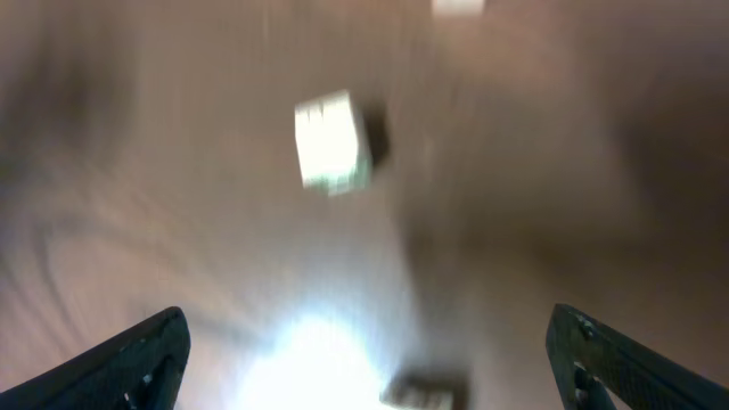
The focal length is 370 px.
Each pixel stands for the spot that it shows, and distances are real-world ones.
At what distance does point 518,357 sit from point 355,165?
118 millimetres

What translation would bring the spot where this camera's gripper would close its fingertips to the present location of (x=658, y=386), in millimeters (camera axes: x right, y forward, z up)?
(49, -35, 5)

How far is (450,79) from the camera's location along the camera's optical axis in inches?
8.00

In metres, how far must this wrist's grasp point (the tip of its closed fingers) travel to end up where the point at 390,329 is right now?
0.098

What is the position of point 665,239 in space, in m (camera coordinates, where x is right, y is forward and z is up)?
(0.137, 0.165, -0.016)

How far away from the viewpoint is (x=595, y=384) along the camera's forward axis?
77 millimetres

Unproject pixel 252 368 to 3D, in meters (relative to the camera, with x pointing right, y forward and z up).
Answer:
(-0.059, 0.201, -0.090)

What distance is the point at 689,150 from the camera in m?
0.169

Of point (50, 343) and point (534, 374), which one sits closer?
point (534, 374)

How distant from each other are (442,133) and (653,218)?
105 mm

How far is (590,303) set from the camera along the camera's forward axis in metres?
0.167

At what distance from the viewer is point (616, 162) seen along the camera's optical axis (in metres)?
0.176

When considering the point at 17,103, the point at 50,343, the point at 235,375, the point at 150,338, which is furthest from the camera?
the point at 17,103

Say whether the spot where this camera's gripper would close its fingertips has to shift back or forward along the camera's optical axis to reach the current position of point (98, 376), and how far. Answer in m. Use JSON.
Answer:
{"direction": "back", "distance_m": 0.032}

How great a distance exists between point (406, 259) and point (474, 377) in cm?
6.4

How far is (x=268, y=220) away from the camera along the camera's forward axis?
214mm

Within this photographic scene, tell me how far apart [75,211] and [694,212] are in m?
0.356

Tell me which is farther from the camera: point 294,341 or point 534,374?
point 294,341

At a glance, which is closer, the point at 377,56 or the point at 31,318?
the point at 377,56

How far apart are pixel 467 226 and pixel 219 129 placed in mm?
162

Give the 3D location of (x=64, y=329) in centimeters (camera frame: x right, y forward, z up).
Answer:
(-19.1, 23.5, -8.1)

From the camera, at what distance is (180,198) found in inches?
9.12

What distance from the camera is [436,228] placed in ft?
0.624

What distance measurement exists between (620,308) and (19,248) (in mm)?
368

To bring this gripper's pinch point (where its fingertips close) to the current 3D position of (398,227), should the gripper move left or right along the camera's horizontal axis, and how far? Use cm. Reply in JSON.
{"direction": "right", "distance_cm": 2.0}

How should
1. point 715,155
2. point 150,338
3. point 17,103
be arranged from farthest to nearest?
point 17,103 > point 715,155 > point 150,338

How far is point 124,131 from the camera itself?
25.3 centimetres
